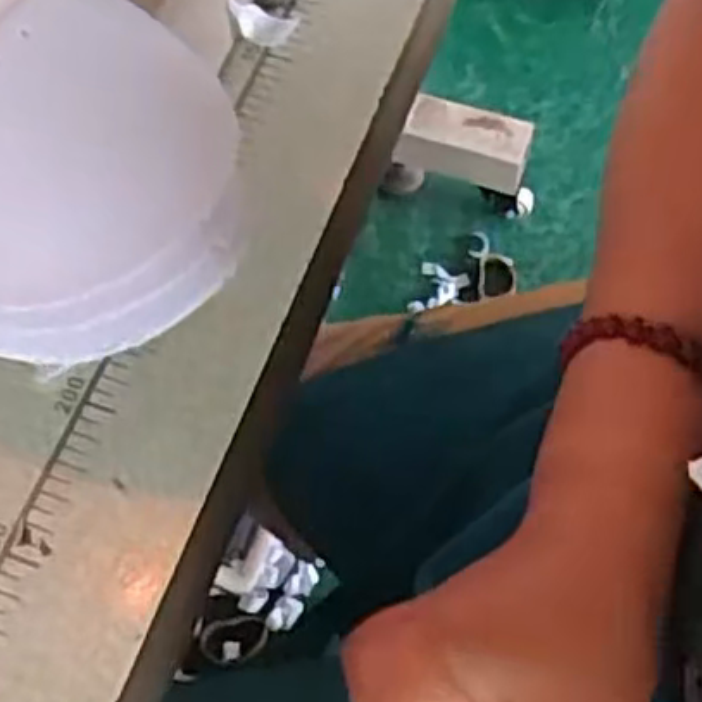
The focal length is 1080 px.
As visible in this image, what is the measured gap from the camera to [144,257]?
0.26m

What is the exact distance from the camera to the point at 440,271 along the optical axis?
1.20m

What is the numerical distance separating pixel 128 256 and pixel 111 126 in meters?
0.03

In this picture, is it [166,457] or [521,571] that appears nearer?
[521,571]

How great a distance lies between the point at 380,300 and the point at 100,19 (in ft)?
3.15

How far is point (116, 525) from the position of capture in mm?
323

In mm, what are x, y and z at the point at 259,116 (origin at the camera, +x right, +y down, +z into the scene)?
(-33, -86, 387)

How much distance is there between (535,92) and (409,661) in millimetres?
1087

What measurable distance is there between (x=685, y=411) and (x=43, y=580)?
0.621ft

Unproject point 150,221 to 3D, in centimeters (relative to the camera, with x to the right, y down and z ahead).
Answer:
(-4.9, -3.2, 26.1)

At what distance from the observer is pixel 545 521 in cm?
31.1

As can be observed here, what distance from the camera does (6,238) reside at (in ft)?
0.83

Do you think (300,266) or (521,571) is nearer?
(521,571)

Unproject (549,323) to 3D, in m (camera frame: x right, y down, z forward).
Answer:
(0.098, -0.015, 0.538)

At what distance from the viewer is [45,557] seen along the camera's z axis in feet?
1.05

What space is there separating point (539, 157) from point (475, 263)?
0.15 m

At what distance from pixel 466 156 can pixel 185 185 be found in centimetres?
90.3

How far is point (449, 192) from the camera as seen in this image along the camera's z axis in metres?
1.25

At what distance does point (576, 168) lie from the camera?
123.3cm

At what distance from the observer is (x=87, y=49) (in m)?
0.27
